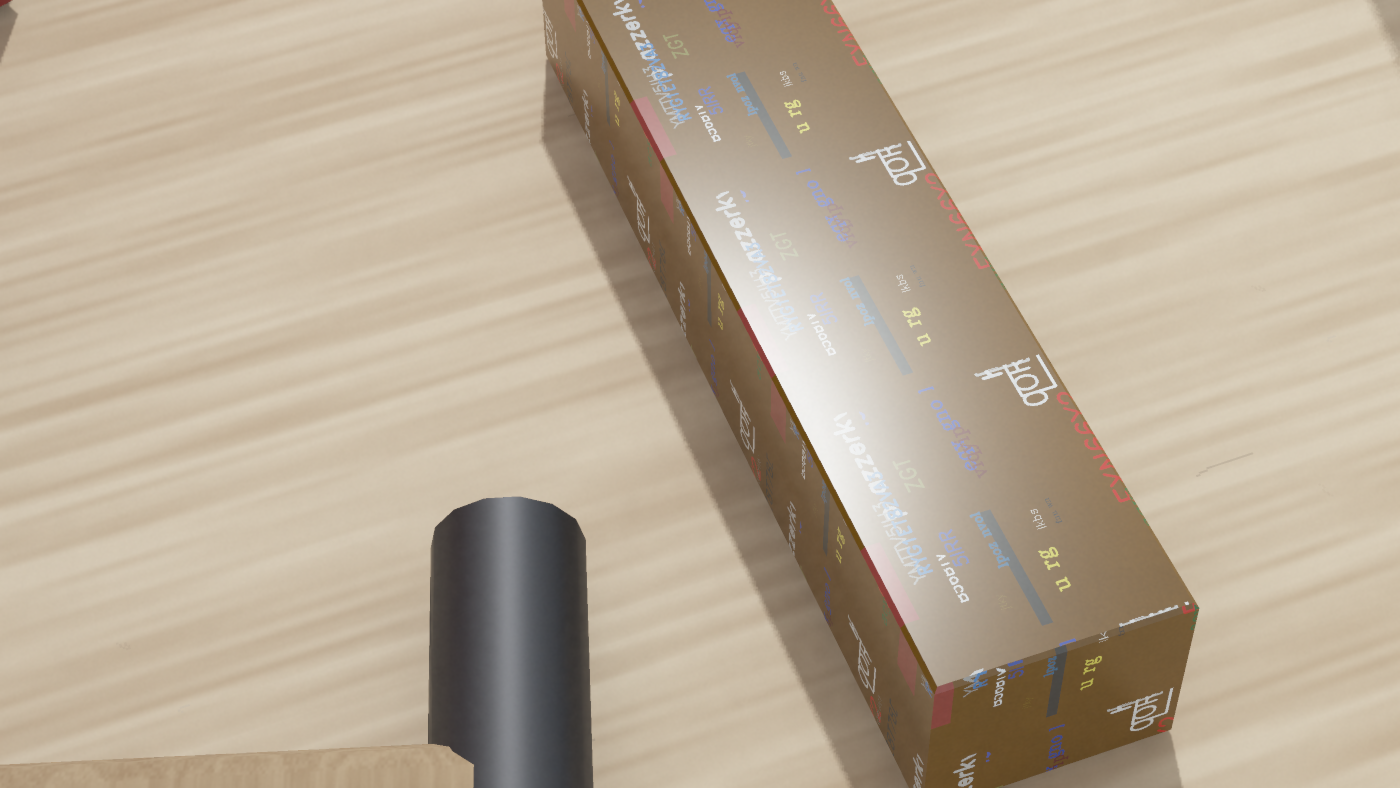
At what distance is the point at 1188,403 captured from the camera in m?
0.506

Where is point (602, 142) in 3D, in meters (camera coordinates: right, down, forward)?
(-0.019, -0.050, 0.539)

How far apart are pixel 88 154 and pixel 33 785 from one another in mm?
168

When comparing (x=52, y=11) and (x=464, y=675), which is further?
(x=52, y=11)

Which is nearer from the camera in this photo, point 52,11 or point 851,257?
point 851,257

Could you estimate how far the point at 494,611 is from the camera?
445mm

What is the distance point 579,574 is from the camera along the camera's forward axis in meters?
0.460

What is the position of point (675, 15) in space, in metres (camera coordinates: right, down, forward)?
(-0.005, -0.073, 0.521)

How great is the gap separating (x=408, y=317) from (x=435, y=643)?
92 millimetres

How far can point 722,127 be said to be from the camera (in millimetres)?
501

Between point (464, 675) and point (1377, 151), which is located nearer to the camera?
point (464, 675)

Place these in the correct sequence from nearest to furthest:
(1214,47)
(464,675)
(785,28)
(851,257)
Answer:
(464,675)
(851,257)
(785,28)
(1214,47)

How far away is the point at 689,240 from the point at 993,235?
7.3 cm

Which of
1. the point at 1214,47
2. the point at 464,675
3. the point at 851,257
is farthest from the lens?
the point at 1214,47

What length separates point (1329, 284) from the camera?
52.5 centimetres

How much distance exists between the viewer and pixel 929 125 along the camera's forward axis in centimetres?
55.4

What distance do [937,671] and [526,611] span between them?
0.070 meters

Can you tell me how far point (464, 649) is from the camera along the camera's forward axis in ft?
1.451

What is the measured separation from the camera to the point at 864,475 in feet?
1.472

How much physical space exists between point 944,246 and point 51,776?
7.02 inches

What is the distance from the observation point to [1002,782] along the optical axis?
45.1 centimetres

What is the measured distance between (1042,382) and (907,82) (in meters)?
0.120

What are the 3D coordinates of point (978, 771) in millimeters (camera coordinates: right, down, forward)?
(46, 62, 446)
